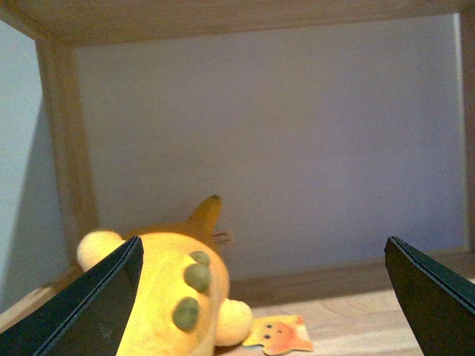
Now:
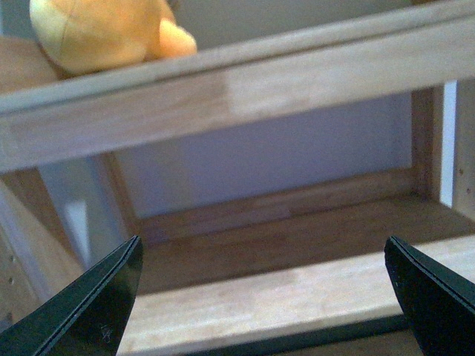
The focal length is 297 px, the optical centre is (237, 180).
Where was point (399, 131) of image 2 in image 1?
out of view
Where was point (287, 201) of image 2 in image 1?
out of view
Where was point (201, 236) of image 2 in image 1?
out of view
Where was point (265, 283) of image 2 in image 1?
out of view
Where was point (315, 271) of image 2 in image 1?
out of view
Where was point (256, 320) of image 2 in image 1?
out of view
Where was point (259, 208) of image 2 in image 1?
out of view
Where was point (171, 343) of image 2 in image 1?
out of view
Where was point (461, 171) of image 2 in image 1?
out of view
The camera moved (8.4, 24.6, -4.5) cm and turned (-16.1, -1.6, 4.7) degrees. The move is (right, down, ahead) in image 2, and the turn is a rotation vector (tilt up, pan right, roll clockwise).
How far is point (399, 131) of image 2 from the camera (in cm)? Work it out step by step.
Same point in image 1: out of view, so can't triangulate
Depth by eye ≈ 59.8 cm
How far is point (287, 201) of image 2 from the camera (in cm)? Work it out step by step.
Same point in image 1: out of view, so can't triangulate
Depth by eye ≈ 60.1 cm
